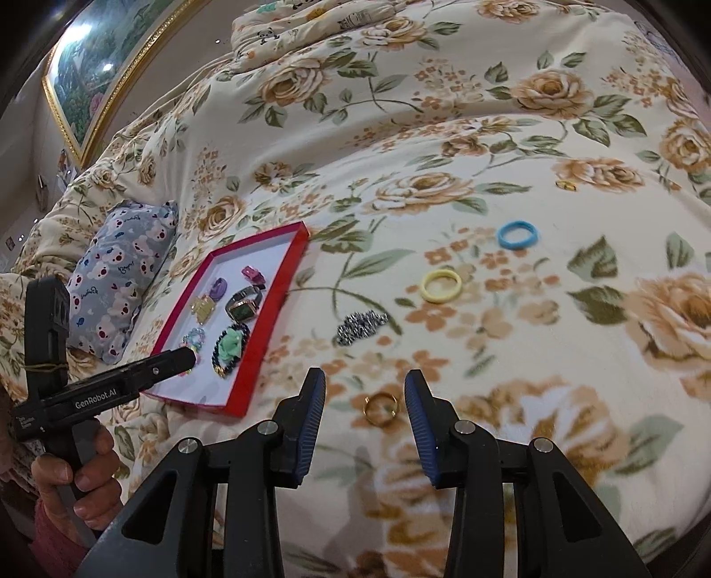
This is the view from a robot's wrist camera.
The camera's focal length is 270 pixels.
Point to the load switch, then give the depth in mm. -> No load switch visible
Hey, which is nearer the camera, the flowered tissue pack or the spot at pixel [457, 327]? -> Not in frame
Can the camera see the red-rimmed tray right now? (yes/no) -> Yes
